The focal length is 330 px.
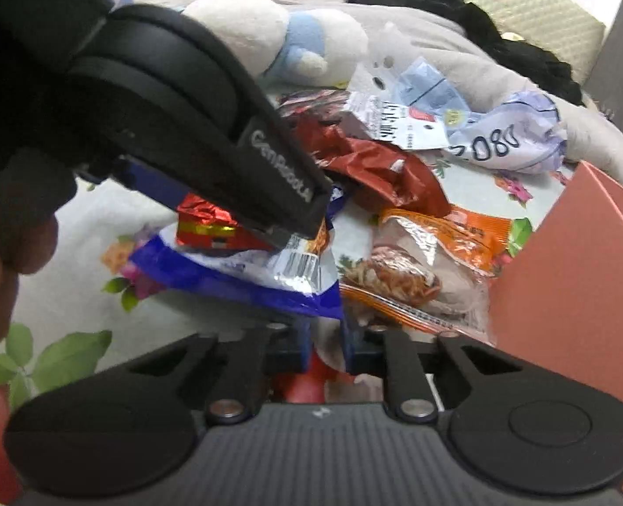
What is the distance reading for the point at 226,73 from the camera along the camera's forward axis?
5.5cm

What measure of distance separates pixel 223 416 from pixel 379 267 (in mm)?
124

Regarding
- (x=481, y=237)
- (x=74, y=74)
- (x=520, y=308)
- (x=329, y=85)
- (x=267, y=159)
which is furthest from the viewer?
(x=329, y=85)

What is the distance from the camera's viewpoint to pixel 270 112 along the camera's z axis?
6.7 centimetres

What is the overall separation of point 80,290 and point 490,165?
0.38 metres

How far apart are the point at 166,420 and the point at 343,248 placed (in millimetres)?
169

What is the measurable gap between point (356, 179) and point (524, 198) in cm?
22.7

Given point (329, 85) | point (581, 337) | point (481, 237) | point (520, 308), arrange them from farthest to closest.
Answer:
point (329, 85), point (481, 237), point (520, 308), point (581, 337)

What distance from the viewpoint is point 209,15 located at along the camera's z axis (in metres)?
0.25

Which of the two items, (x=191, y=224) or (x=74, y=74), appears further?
(x=191, y=224)

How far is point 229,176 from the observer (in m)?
0.07

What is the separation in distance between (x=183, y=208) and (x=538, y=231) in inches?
7.90

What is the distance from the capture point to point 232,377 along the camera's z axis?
0.07 meters

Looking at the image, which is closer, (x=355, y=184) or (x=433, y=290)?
(x=433, y=290)

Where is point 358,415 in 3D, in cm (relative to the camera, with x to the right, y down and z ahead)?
(0.9, 3.1, 5.6)

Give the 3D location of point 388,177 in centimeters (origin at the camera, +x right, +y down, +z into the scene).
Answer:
(5.1, -5.0, 20.9)

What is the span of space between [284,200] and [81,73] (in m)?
0.06

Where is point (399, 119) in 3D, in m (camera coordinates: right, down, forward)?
(0.077, -0.118, 0.264)

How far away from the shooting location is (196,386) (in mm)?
70

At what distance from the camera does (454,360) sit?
7.3cm

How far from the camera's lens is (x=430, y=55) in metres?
0.37

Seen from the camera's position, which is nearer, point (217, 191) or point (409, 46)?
point (217, 191)

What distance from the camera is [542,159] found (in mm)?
297
